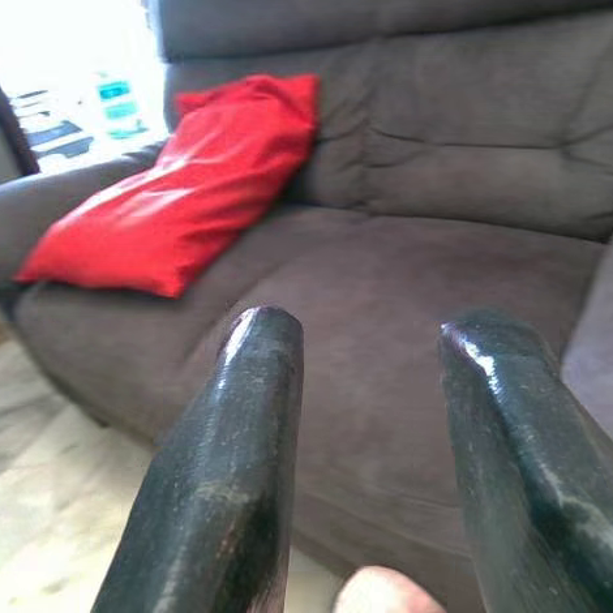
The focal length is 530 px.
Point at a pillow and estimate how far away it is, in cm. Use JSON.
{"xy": [149, 234], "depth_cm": 81.9}
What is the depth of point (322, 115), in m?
1.012
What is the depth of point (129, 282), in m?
0.807
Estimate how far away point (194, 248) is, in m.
0.834
